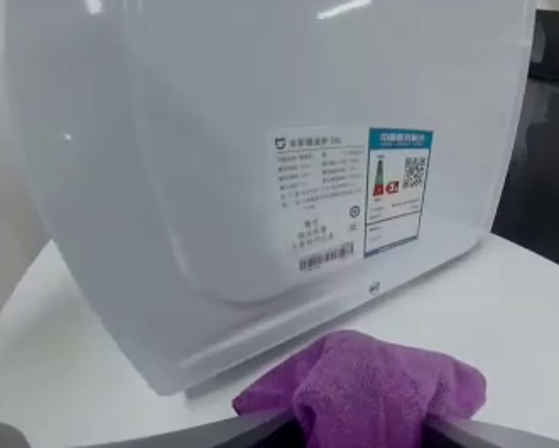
Estimate how far from the lens the point at (412, 103) is. Looks like 11.3 cm.
How far does the point at (130, 234) lie from the point of view of this shot? Approximately 9.1 cm.
Work out whether the point at (257, 369) or the point at (362, 81) is the more distant one. The point at (257, 369) is farther.
How much distance separates the camera from the point at (394, 149)? It's about 11.9 cm away.
camera to the point at (313, 114) distance pls Maybe 10.0 cm.
what depth is the point at (198, 254) at It's roughly 10.1 cm from the lens.
